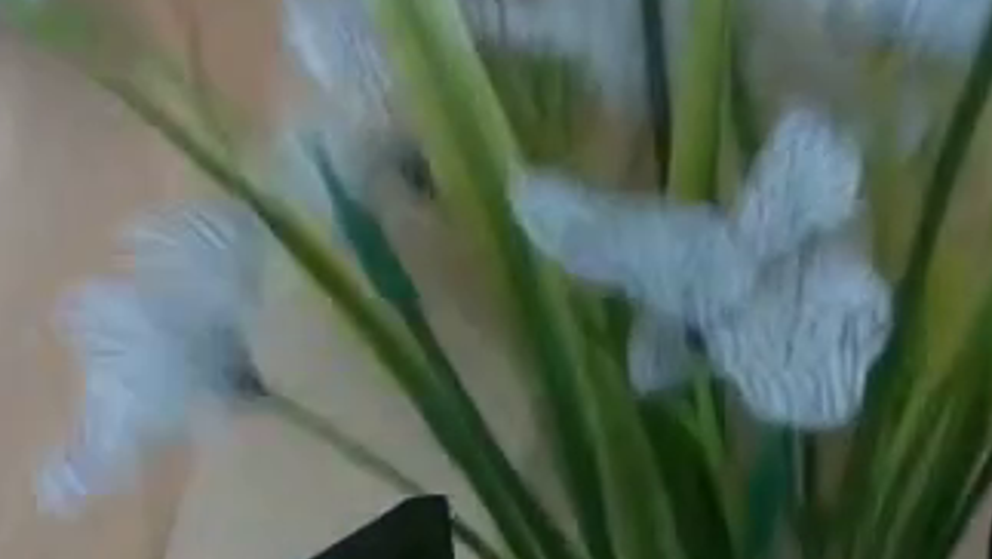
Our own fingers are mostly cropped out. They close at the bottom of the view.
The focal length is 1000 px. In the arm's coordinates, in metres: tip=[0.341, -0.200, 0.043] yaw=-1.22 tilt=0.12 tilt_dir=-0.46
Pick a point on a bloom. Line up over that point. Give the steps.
Bloom: pixel (152, 324)
Going straight down, the gripper lands at: (694, 460)
Offset right in the picture: about -0.080 m
Offset up in the picture: about 0.013 m
Picture right, in the arm's axes = (cos(yaw), sin(yaw)) = (cos(-1.22), sin(-1.22)) = (0.344, -0.939)
Picture up, in the arm's axes = (-sin(yaw), cos(yaw)) = (0.939, 0.344)
Move = offset right * picture right + offset up * picture up = -0.080 * (0.344, -0.939) + 0.013 * (0.939, 0.344) = (-0.015, 0.080) m
New position = tip + move = (0.341, -0.200) + (-0.015, 0.080) = (0.326, -0.120) m
Length of the move = sqrt((-0.015)^2 + 0.080^2) = 0.081 m
Lined up already (within 0.02 m)? 0.081 >= 0.02, so no
